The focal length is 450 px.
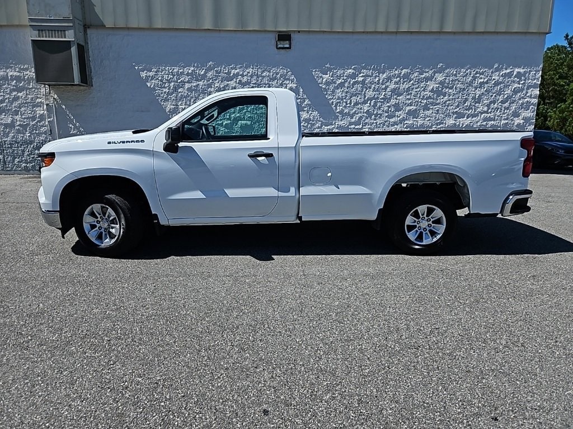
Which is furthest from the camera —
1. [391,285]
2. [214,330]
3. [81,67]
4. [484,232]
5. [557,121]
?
[557,121]

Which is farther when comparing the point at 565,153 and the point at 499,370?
the point at 565,153

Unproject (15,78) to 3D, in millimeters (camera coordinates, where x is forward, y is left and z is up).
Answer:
(12203, 7339, 3696)

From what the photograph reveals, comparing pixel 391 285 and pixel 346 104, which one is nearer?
pixel 391 285

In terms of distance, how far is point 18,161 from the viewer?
1280 centimetres

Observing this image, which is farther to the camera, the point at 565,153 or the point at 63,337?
the point at 565,153

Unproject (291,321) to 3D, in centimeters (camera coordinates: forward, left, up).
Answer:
(375, -4, -89)

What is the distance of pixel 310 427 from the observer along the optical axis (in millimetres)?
2484

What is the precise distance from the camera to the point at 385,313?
3889 millimetres

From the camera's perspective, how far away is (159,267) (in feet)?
16.7

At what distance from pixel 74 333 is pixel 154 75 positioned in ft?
32.6

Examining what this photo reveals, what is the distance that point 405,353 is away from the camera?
10.6 feet

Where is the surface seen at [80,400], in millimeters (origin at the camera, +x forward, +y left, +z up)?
(2693, 1235, -1114)

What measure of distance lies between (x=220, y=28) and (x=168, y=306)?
32.0 feet

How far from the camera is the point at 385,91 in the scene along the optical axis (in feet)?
40.7

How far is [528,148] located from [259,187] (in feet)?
10.5

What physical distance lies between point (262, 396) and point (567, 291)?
3.35 meters

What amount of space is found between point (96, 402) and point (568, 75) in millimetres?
53824

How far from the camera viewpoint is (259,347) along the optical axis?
3.33 meters

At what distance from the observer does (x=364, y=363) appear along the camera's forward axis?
3.11 meters

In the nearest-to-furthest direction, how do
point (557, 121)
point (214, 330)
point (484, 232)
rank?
point (214, 330) < point (484, 232) < point (557, 121)

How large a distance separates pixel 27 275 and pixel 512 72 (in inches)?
497

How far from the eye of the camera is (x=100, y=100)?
12250 mm
